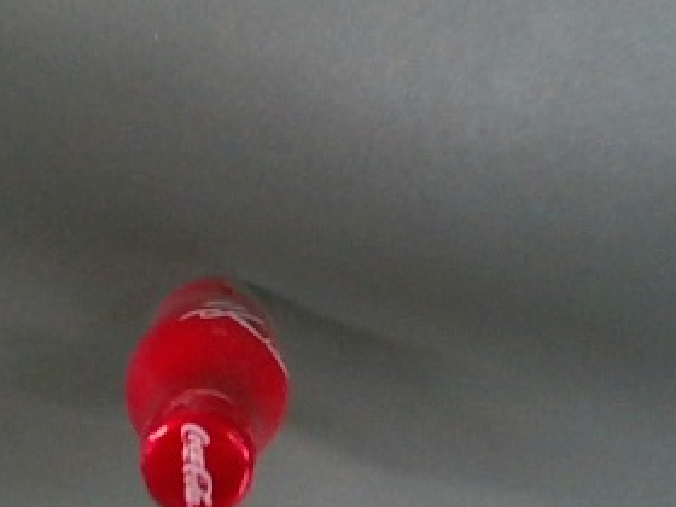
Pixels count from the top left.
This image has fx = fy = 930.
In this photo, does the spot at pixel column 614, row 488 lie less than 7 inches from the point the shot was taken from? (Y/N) N
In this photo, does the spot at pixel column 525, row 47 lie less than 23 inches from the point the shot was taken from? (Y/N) Y
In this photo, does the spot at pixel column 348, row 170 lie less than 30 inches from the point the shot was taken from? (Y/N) Y
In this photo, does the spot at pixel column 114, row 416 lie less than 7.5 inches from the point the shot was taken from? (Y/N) N
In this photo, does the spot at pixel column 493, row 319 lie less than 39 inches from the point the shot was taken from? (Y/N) Y
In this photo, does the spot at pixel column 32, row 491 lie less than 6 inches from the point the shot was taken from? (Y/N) N
